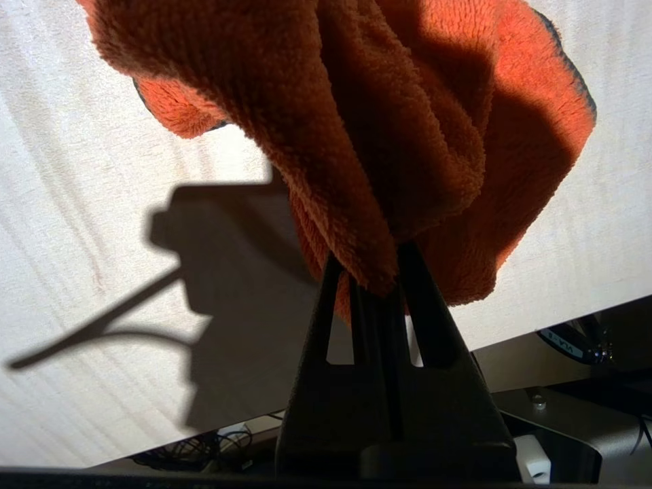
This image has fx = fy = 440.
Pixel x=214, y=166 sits 15.6 centimeters from the camera.
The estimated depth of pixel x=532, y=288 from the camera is 20.3 centimeters.
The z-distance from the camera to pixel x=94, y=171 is 15.0 centimeters.
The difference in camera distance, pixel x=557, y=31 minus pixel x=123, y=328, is -3.7 centimeters.
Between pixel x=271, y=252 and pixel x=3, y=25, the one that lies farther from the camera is pixel x=271, y=252.
